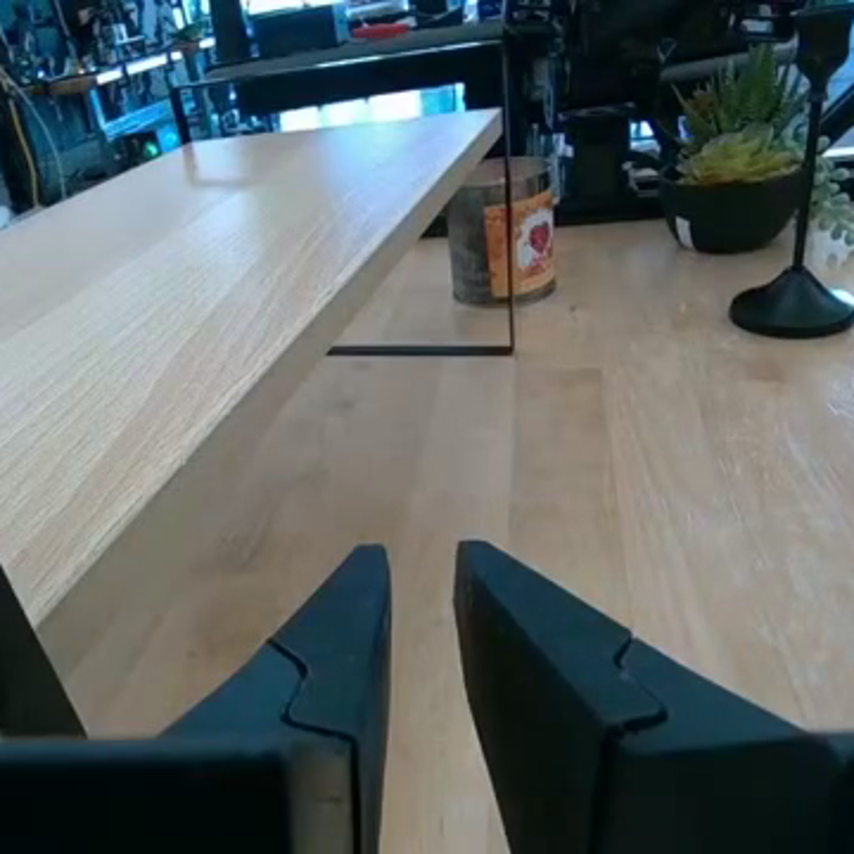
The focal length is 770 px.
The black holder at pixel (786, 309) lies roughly forty-four centimetres from the fingertips.
